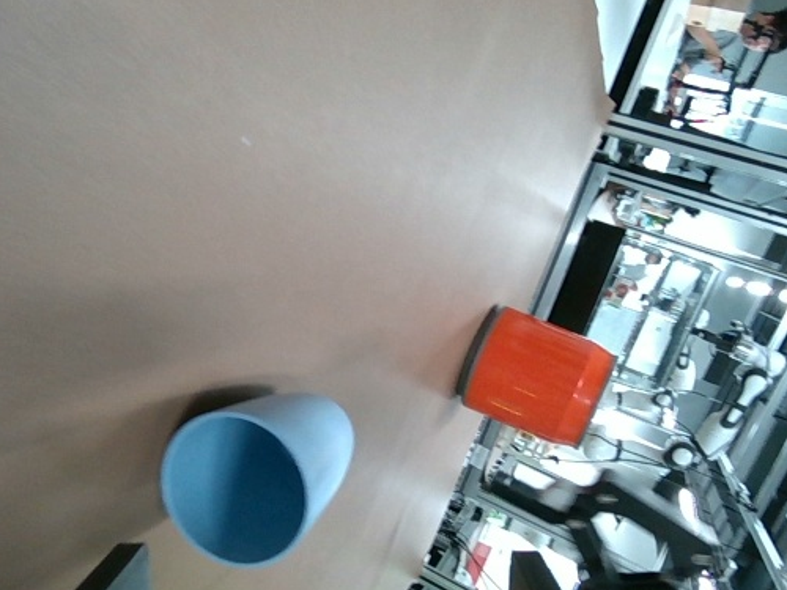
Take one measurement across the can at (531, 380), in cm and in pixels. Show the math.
Physical size ≈ 17.3 cm
Endpoints: (513, 427), (554, 325)
Size in pixels = √((554 − 513)² + (427 − 325)²) = 110 px
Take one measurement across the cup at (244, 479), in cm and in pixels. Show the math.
Physical size ≈ 10.9 cm
Endpoints: (186, 538), (326, 398)
Size in pixels = √((326 − 186)² + (538 − 398)²) = 198 px
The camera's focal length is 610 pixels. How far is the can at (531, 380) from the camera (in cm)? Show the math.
Distance from the camera = focal length × physical size / size in pixels = 610 × 17.3 / 110 = 95.9 cm
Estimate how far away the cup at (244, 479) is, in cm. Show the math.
Distance from the camera = focal length × physical size / size in pixels = 610 × 10.9 / 198 = 33.6 cm
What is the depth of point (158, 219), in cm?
23.4
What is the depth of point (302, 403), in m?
0.344
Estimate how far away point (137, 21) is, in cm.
19.1
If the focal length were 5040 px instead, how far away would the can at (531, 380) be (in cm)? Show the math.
Distance from the camera = focal length × physical size / size in pixels = 5040 × 17.3 / 110 = 792.7 cm
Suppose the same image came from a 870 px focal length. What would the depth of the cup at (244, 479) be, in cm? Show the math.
Distance from the camera = focal length × physical size / size in pixels = 870 × 10.9 / 198 = 47.9 cm
